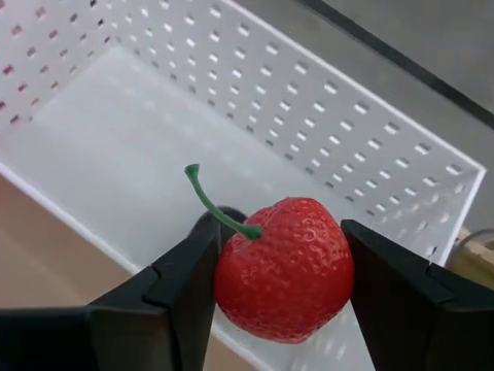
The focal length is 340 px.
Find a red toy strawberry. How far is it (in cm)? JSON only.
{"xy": [284, 271], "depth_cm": 8.6}
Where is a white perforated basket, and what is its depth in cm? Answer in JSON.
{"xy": [106, 92], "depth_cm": 28.2}
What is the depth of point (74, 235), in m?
0.247
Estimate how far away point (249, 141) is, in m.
0.285
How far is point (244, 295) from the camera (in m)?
0.087
